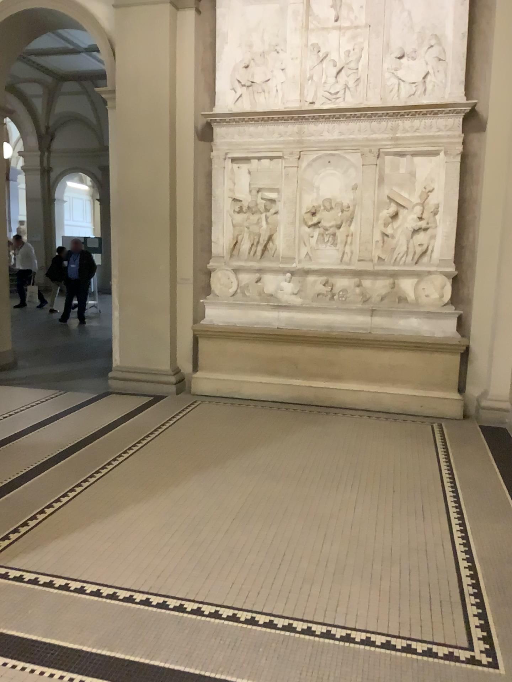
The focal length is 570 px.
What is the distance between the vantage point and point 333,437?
4.76m

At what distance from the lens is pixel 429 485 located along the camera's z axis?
3.82 m

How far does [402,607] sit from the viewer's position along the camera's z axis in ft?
8.21

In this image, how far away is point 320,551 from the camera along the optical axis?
9.69 feet

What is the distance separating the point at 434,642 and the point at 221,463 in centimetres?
211

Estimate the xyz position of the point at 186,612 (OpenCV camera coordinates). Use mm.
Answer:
(-301, 1170, 2436)

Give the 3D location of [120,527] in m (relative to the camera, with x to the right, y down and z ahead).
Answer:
(-0.75, 1.04, 3.14)

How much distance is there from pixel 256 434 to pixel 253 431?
7 centimetres

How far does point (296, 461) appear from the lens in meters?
4.22

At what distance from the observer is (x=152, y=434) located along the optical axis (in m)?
4.67

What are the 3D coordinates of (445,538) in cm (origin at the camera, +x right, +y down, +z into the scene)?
(103, 109, 312)

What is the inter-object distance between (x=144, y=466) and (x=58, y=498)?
2.24 ft

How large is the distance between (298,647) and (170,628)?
524mm

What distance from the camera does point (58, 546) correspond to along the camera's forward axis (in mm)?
2928

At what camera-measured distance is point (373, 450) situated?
175 inches

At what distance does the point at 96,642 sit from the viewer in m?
2.24

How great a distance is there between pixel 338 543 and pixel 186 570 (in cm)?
83
